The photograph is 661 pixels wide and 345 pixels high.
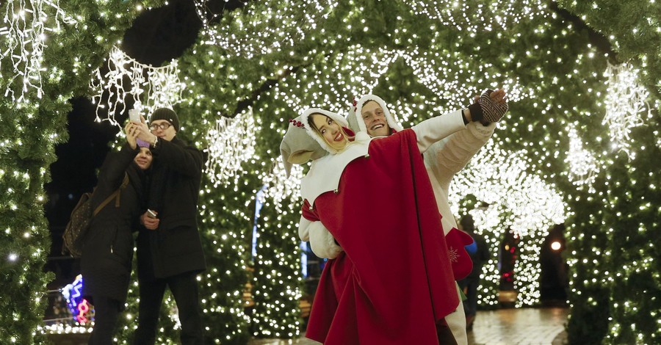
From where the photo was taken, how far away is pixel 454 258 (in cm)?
427

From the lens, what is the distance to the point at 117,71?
23.9 feet

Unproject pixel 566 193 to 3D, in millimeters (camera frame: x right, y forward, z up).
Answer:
(2400, 8688, -213)

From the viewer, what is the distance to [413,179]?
156 inches

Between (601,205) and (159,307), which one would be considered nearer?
(159,307)

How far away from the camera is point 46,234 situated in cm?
490

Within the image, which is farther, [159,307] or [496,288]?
[496,288]

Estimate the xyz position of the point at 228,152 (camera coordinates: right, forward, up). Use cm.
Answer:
(-104, 865, 20)

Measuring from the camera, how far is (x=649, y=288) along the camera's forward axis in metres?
7.49

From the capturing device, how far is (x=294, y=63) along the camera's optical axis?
27.2 feet

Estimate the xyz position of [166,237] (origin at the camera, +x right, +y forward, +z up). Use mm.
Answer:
(-1048, 5457, -415)

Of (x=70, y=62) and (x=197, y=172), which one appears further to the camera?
(x=197, y=172)

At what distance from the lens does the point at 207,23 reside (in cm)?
779

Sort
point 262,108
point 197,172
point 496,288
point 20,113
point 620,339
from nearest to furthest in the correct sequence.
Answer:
point 20,113 < point 197,172 < point 620,339 < point 262,108 < point 496,288

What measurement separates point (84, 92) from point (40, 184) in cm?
60

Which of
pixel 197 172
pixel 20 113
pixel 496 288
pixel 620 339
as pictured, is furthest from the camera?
pixel 496 288

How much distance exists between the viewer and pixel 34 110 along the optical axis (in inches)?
185

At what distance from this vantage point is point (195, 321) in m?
5.40

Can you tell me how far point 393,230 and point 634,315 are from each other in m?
4.35

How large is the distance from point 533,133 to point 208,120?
4871 millimetres

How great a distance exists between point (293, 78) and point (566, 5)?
3.90 metres

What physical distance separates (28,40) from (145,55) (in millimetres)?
3445

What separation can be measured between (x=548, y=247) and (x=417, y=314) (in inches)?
665
